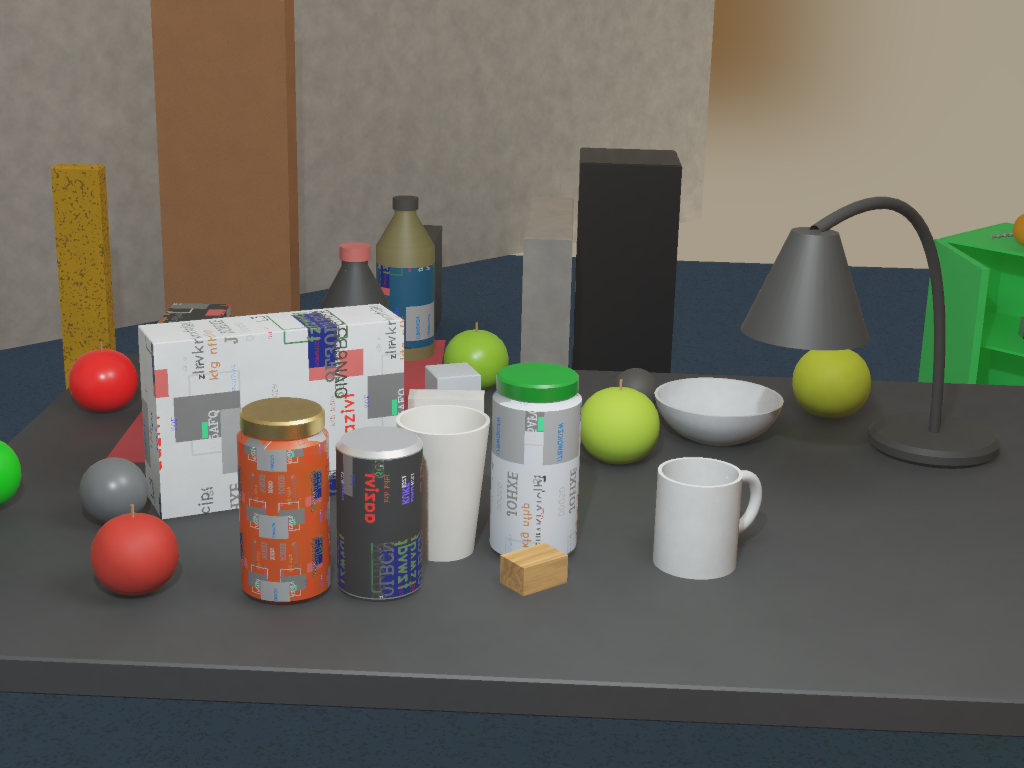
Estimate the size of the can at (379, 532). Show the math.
Actual size ≈ 13.3 cm
Edges: (379, 426), (379, 601)
Apparent size = 601 - 426 = 175 px
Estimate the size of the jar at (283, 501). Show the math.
Actual size ≈ 15.6 cm
Edges: (281, 397), (286, 604)
Apparent size = √((286 - 281)² + (604 - 397)²) = 207 px
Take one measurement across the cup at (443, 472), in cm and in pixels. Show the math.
Actual size ≈ 12.9 cm
Edges: (443, 405), (443, 561)
Apparent size = 561 - 405 = 156 px
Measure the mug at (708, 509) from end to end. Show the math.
Actual size ≈ 10.1 cm
Edges: (704, 578), (711, 459)
Apparent size = √((711 - 704)² + (578 - 459)²) = 119 px
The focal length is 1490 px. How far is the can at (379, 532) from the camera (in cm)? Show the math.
Distance = focal length · actual size / apparent size = 1490 · 13.3 / 175 = 113.2 cm
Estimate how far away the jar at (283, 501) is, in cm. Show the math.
Distance = focal length · actual size / apparent size = 1490 · 15.6 / 207 = 112.3 cm
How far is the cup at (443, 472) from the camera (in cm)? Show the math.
Distance = focal length · actual size / apparent size = 1490 · 12.9 / 156 = 123.2 cm
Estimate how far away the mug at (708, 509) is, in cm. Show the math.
Distance = focal length · actual size / apparent size = 1490 · 10.1 / 119 = 126.5 cm
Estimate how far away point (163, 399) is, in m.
1.245
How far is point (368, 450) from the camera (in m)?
1.101
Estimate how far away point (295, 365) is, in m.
1.288
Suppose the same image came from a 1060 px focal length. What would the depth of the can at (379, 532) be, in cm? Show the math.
Distance = focal length · actual size / apparent size = 1060 · 13.3 / 175 = 80.6 cm
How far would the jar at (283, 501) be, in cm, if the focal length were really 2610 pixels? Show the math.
Distance = focal length · actual size / apparent size = 2610 · 15.6 / 207 = 196.7 cm
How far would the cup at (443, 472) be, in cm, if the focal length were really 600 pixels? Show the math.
Distance = focal length · actual size / apparent size = 600 · 12.9 / 156 = 49.6 cm
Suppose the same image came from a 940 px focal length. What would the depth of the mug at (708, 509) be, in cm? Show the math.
Distance = focal length · actual size / apparent size = 940 · 10.1 / 119 = 79.8 cm
